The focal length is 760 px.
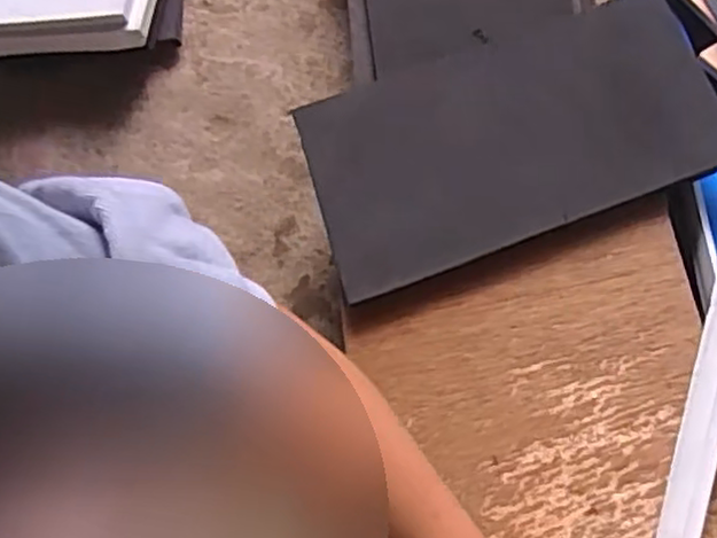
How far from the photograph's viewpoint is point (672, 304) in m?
0.464

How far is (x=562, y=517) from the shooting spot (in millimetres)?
451

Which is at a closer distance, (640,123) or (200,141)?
(640,123)

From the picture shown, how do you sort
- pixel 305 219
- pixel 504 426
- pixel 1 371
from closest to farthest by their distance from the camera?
1. pixel 1 371
2. pixel 504 426
3. pixel 305 219

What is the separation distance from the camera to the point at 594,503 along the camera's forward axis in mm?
448

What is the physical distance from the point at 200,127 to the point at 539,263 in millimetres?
324

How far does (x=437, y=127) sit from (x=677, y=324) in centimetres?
21.1

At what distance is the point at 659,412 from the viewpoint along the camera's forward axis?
45.1 centimetres

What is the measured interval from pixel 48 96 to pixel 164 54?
0.323ft

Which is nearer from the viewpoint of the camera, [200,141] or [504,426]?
[504,426]

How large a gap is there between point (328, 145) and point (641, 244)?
226 mm

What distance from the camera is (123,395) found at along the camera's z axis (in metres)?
0.294

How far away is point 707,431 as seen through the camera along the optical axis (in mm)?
427

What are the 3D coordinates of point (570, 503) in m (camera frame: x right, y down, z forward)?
(0.125, 0.134, 0.452)

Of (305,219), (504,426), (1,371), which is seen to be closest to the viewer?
(1,371)

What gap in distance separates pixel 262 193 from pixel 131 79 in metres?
0.166

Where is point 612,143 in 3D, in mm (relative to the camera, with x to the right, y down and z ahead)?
(169, -83, 480)

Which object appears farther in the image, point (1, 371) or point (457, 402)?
point (457, 402)

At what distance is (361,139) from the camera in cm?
53.6

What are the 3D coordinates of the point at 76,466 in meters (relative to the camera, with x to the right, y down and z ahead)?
(-0.089, 0.062, 0.289)

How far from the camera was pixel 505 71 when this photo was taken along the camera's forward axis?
1.755 ft

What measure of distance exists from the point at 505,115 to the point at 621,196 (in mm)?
104

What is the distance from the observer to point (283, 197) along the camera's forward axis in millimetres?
629
